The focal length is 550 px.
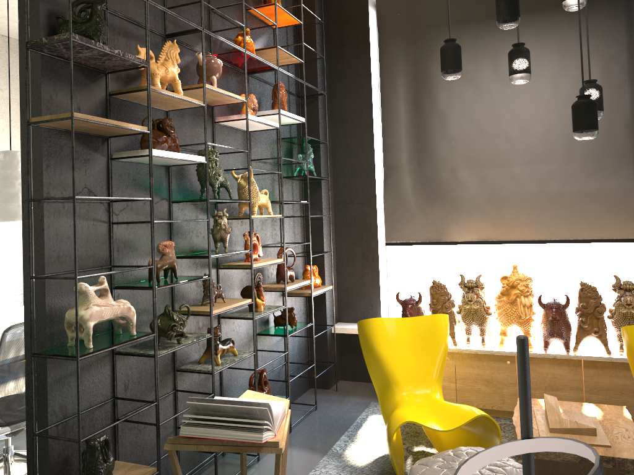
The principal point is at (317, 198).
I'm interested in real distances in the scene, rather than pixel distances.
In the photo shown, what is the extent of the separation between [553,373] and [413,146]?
2237mm

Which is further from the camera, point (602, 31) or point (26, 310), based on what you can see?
point (602, 31)

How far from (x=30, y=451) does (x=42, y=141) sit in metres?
1.38

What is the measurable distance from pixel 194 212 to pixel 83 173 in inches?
36.7

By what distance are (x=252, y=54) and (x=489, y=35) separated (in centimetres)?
228

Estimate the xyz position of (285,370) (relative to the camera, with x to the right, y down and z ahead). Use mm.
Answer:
(-270, 1459, 4631)

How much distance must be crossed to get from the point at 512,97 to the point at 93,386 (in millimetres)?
3926

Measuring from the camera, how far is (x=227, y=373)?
380 cm

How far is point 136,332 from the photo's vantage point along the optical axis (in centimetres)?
273

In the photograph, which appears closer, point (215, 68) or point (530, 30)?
point (215, 68)

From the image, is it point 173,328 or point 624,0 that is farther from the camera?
point 624,0

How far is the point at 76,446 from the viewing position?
2573 millimetres

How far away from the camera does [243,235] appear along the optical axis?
385cm

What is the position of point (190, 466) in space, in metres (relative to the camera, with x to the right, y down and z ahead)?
(-0.78, 1.65, 3.37)

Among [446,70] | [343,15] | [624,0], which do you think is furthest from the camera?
[446,70]

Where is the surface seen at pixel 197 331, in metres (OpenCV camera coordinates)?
(-0.77, 0.86, 3.50)

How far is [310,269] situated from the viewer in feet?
15.0

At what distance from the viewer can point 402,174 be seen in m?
5.12

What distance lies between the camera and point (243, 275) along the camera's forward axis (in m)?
4.07

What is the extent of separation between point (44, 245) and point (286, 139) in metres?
2.59

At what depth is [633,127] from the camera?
14.5ft

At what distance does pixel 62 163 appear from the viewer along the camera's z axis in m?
2.57

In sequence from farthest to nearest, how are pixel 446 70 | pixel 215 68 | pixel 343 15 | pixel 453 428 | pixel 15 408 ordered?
pixel 446 70, pixel 343 15, pixel 215 68, pixel 453 428, pixel 15 408
